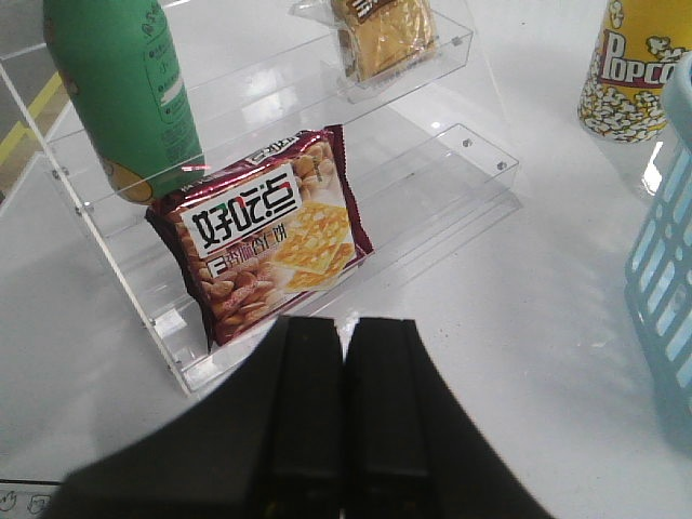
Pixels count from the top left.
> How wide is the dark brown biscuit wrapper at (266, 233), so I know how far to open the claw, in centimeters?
Around 13.8 cm across.
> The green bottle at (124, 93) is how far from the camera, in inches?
Roughly 11.8 in from the viewpoint.
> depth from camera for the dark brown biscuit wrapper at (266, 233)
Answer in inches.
That's 14.2 in.
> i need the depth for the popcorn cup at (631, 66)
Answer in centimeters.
Looks like 49.4 cm.
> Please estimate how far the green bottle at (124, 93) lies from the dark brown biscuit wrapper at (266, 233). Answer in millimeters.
The distance is about 122 mm.
